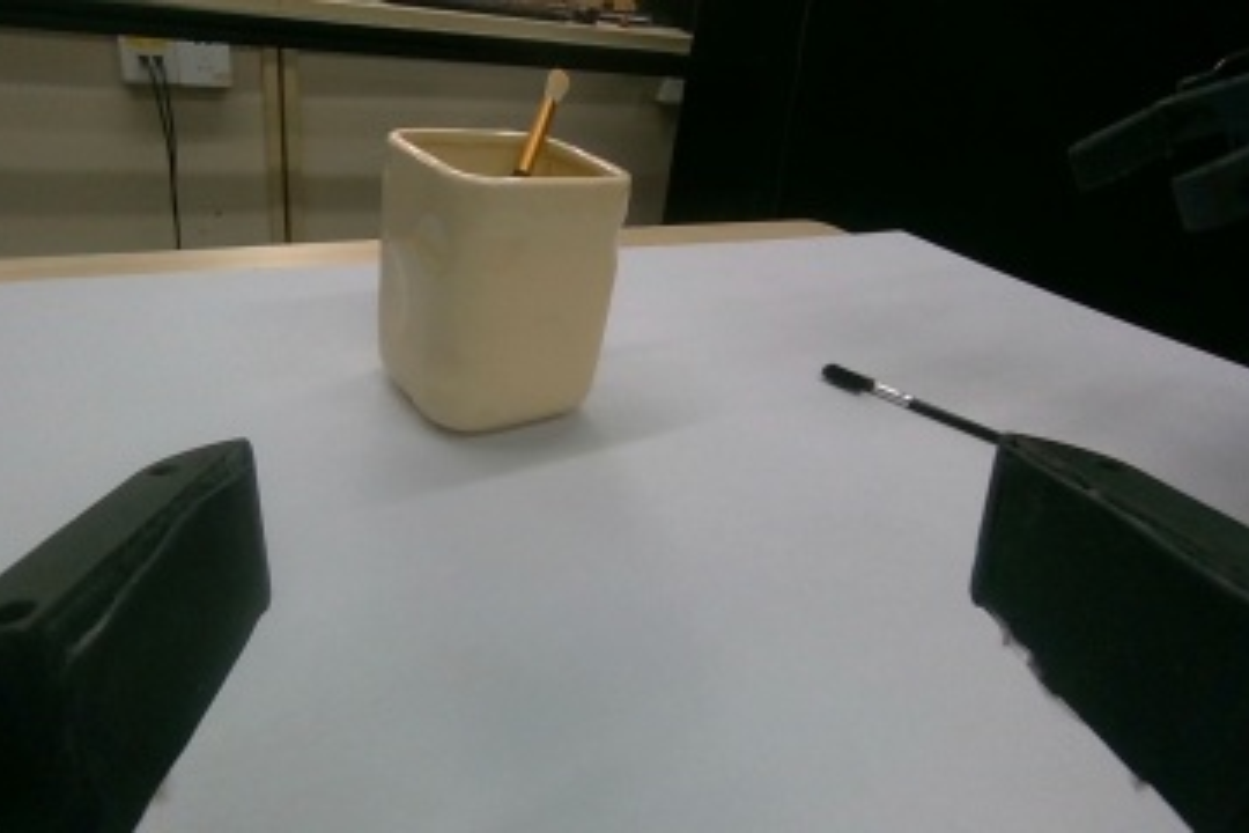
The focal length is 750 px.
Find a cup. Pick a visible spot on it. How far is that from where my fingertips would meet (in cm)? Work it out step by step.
Where the fingertips would meet: pixel (615, 459), depth ≈ 11.2 cm
Cup: pixel (501, 275), depth ≈ 27.9 cm
Ahead = object depth − fingertip depth = 27.9 − 11.2 = 16.7 cm
Right of the fingertips ≈ -2.6 cm
Down from the fingertips ≈ -5.8 cm
Distance = √(ahead² + right² + down²) = √(16.7² + (-2.6)² + (-5.8)²) = 17.9 cm
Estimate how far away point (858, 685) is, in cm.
23.0
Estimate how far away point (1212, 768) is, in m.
0.063
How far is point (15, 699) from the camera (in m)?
0.057
